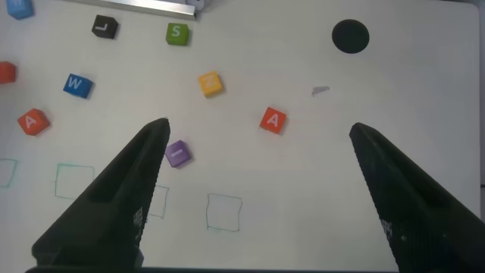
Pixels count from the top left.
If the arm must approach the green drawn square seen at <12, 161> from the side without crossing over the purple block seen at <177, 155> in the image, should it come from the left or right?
left
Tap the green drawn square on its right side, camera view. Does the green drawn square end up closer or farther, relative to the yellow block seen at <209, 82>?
farther
